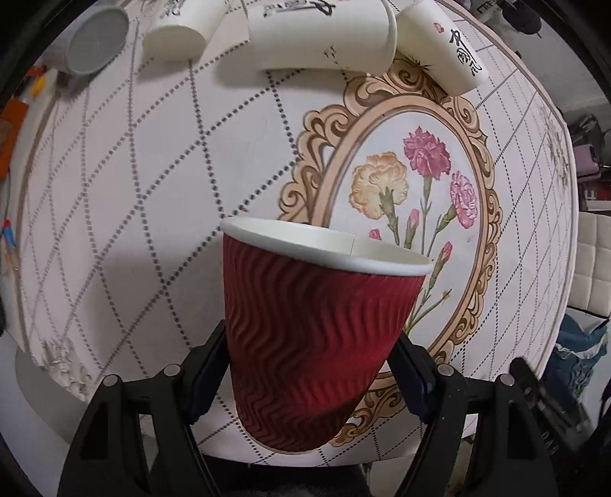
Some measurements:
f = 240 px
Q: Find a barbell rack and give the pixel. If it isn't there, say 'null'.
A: null
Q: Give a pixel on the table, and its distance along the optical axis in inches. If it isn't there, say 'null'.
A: (152, 190), 5 inches
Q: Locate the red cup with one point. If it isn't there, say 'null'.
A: (316, 337)
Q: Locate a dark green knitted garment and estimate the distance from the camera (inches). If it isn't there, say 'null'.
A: null
